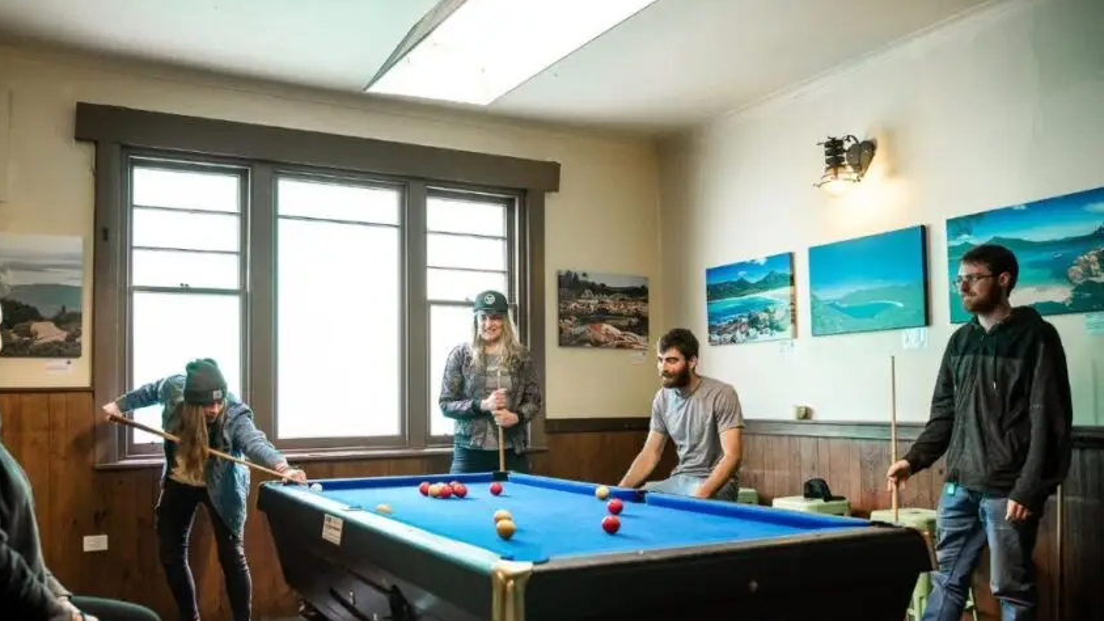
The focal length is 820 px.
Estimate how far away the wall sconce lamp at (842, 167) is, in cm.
402.0
